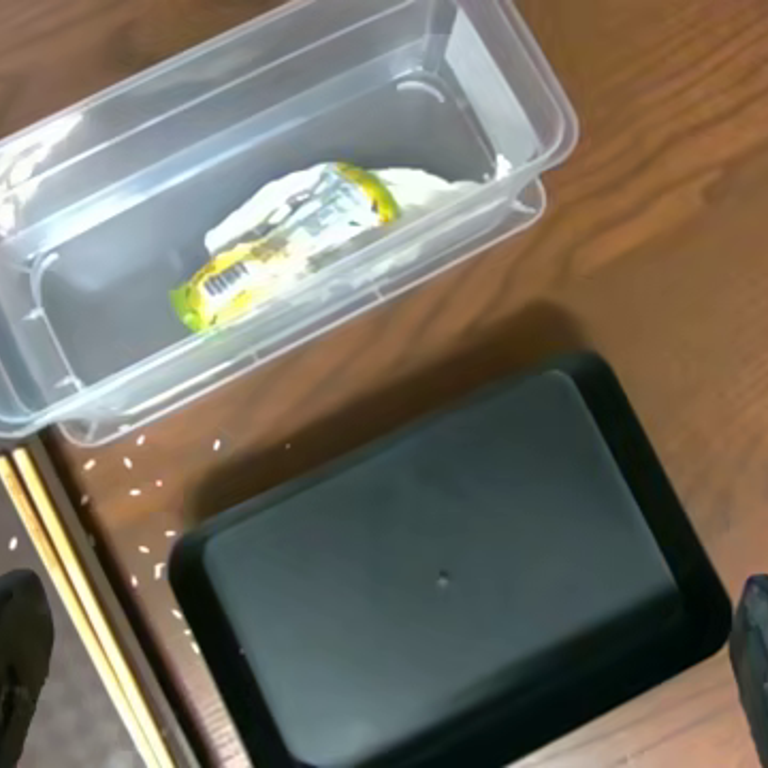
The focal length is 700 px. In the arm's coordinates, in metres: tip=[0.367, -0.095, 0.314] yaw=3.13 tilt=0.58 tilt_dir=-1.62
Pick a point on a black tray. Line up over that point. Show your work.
Black tray: at (457, 589)
Where the gripper would land: (373, 521)
Error right in the picture ≈ 0.050 m
Error up in the picture ≈ -0.040 m
Picture right, in the arm's axes = (cos(yaw), sin(yaw)) = (cos(3.13), sin(3.13)) = (-1.000, 0.012)
Picture up, in the arm's axes = (-sin(yaw), cos(yaw)) = (-0.012, -1.000)
Move = error right · picture right + error up · picture up = 0.050 · (-1.000, 0.012) + (-0.040) · (-0.012, -1.000) = (-0.050, 0.041) m
Target = tip + move = (0.367, -0.095) + (-0.050, 0.041) = (0.317, -0.054) m
Distance to move = √((-0.050)² + 0.041²) = 0.065 m
Lined up before the move (within 0.02 m)? 0.065 ≥ 0.02, so no
